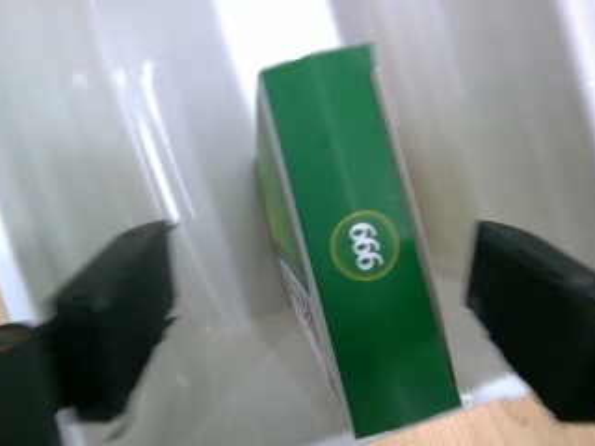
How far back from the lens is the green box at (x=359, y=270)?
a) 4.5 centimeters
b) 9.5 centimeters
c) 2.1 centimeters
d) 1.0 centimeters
b
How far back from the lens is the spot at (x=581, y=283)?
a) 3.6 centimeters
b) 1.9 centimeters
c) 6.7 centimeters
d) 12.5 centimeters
c
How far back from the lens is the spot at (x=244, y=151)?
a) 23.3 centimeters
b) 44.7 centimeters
a
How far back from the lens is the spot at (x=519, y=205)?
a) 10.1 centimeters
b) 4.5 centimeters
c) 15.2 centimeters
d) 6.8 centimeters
c
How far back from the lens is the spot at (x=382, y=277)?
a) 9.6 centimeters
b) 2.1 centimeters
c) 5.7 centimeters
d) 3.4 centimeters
a
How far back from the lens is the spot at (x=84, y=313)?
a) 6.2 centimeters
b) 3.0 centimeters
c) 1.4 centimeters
a
